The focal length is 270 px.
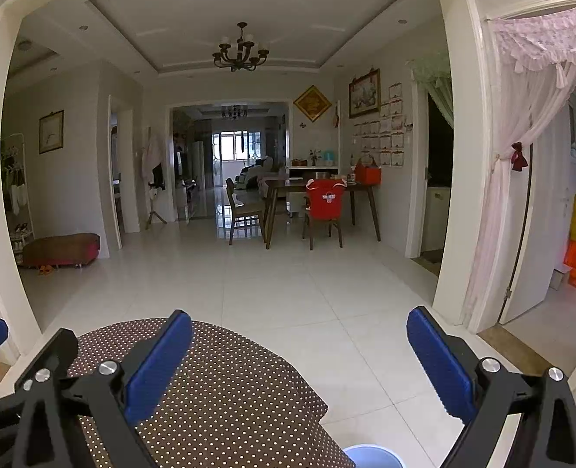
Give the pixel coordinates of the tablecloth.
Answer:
(229,406)

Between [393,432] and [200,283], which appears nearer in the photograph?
[393,432]

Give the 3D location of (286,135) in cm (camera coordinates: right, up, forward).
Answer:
(-4.8, 191.6, 503.9)

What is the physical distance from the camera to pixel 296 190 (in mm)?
3328

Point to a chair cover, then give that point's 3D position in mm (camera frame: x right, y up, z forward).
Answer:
(324,202), at (424, 366, 3133)

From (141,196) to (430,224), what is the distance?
462.8 cm

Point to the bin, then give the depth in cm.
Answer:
(379,462), 57.7 cm

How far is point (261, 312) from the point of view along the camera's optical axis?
1.984m

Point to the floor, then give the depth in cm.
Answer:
(298, 287), 236.7 cm

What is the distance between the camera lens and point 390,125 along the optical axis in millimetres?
3037

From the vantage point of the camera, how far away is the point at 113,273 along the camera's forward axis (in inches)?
101.74

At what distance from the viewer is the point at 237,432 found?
0.317 metres

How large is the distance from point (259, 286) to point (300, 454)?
7.000ft

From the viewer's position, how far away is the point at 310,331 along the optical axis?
173.9cm

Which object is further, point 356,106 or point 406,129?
point 356,106

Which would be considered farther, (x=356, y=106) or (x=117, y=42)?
(x=356, y=106)

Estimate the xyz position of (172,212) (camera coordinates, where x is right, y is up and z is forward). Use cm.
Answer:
(-216.4, 40.0, 474.6)

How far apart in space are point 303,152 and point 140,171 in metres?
3.066

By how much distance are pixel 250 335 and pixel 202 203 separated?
4126 mm

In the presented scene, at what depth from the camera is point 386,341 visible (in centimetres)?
157.4

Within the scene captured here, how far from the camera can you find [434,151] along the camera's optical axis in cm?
262.0
